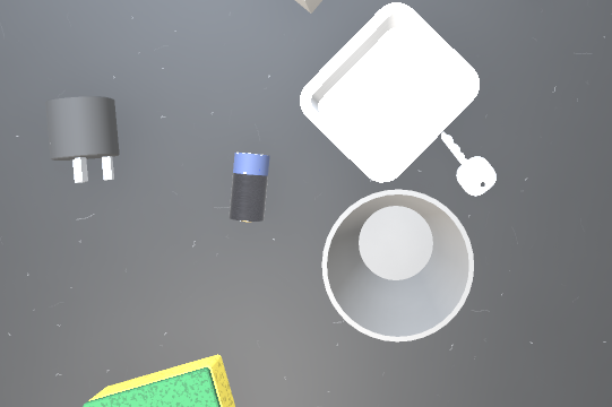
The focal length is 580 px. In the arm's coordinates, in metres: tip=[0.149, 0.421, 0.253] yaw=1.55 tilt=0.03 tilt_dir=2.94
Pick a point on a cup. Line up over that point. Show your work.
Cup: pixel (397, 265)
Where the gripper would land: (393, 248)
Offset right in the picture ≈ 0.003 m
Offset up in the picture ≈ -0.012 m
Picture right, in the arm's axes = (cos(yaw), sin(yaw)) = (cos(1.55), sin(1.55)) = (0.021, 1.000)
Picture up, in the arm's axes = (-sin(yaw), cos(yaw)) = (-1.000, 0.021)
Move = offset right × picture right + offset up × picture up = 0.003 × (0.021, 1.000) + (-0.012) × (-1.000, 0.021) = (0.012, 0.003) m
Goal = tip + move = (0.149, 0.421) + (0.012, 0.003) = (0.161, 0.424) m
Length of the move = √(0.012² + 0.003²) = 0.012 m
Lined up before the move (within 0.02 m)? 0.012 < 0.02, so yes
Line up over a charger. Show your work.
Charger: pixel (83, 132)
Where the gripper would land: (393, 248)
Offset right in the picture ≈ -0.216 m
Offset up in the picture ≈ 0.096 m
Picture right, in the arm's axes = (cos(yaw), sin(yaw)) = (cos(1.55), sin(1.55)) = (0.021, 1.000)
Picture up, in the arm's axes = (-sin(yaw), cos(yaw)) = (-1.000, 0.021)
Move = offset right × picture right + offset up × picture up = -0.216 × (0.021, 1.000) + 0.096 × (-1.000, 0.021) = (-0.101, -0.214) m
Goal = tip + move = (0.149, 0.421) + (-0.101, -0.214) = (0.048, 0.207) m
Length of the move = √((-0.101)² + (-0.214)²) = 0.237 m
Lined up before the move (within 0.02 m)? 0.237 ≥ 0.02, so no
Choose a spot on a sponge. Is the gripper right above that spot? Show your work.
Sponge: pixel (167, 401)
Where the gripper would land: (393, 248)
Offset right in the picture ≈ -0.164 m
Offset up in the picture ≈ -0.098 m
Picture right, in the arm's axes = (cos(yaw), sin(yaw)) = (cos(1.55), sin(1.55)) = (0.021, 1.000)
Picture up, in the arm's axes = (-sin(yaw), cos(yaw)) = (-1.000, 0.021)
Move = offset right × picture right + offset up × picture up = -0.164 × (0.021, 1.000) + (-0.098) × (-1.000, 0.021) = (0.095, -0.166) m
Goal = tip + move = (0.149, 0.421) + (0.095, -0.166) = (0.244, 0.255) m
Length of the move = √(0.095² + (-0.166)²) = 0.191 m
Lined up (within 0.02 m)? 0.191 ≥ 0.02, so no
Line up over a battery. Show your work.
Battery: pixel (249, 187)
Where the gripper would land: (393, 248)
Offset right in the picture ≈ -0.103 m
Offset up in the picture ≈ 0.052 m
Picture right, in the arm's axes = (cos(yaw), sin(yaw)) = (cos(1.55), sin(1.55)) = (0.021, 1.000)
Picture up, in the arm's axes = (-sin(yaw), cos(yaw)) = (-1.000, 0.021)
Move = offset right × picture right + offset up × picture up = -0.103 × (0.021, 1.000) + 0.052 × (-1.000, 0.021) = (-0.054, -0.102) m
Goal = tip + move = (0.149, 0.421) + (-0.054, -0.102) = (0.095, 0.319) m
Length of the move = √((-0.054)² + (-0.102)²) = 0.115 m
Lined up before the move (within 0.02 m)? 0.115 ≥ 0.02, so no
